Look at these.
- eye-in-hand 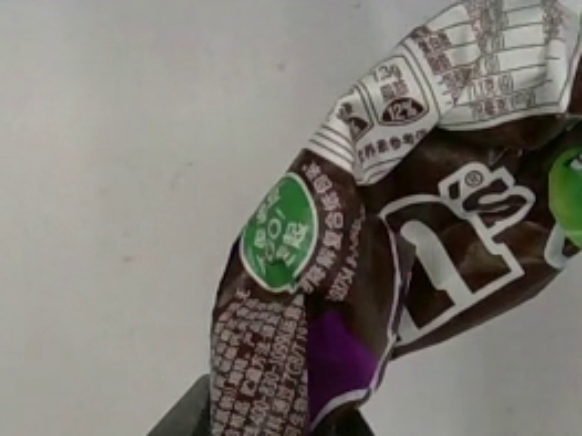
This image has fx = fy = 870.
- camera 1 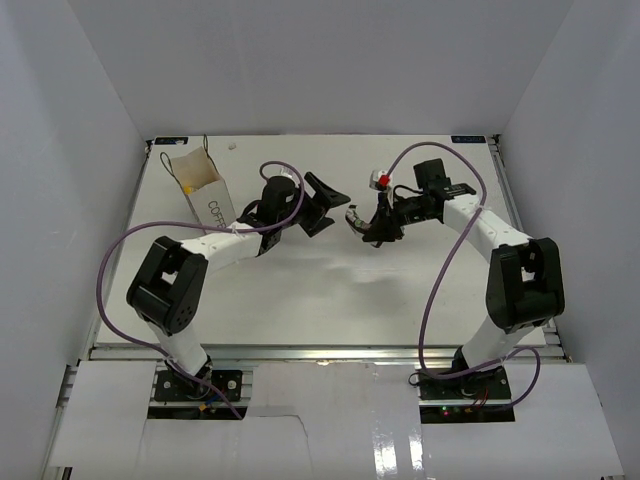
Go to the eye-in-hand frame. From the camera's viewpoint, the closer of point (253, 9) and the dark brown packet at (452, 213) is the dark brown packet at (452, 213).
